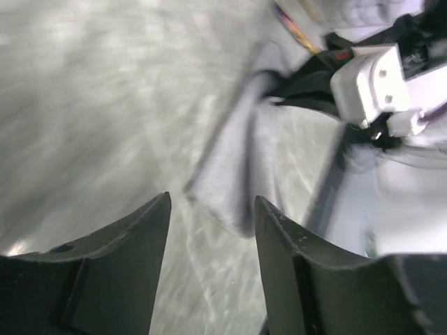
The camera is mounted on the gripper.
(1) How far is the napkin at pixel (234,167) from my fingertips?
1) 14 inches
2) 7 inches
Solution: 2)
